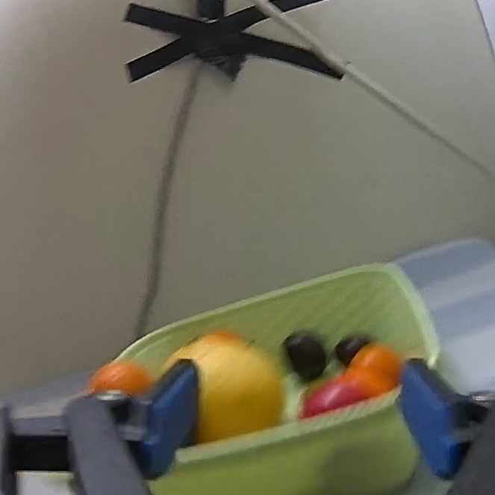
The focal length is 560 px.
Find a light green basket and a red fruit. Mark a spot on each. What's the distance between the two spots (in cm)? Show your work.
Light green basket: at (320, 466), depth ~ 18.6 cm
Red fruit: at (341, 392), depth ~ 20.1 cm
Difference across the image ~ 2.5 cm
Depth difference = 20.1 - 18.6 = 1.5 cm
Straight-line distance = sqrt(difference across the image**2 + depth difference**2) = sqrt(2.5**2 + 1.5**2) = 2.9 cm
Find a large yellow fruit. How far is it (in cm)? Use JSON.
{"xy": [242, 388], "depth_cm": 24.3}
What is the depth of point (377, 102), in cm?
50.5
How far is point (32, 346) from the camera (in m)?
0.52
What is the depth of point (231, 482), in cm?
18.5
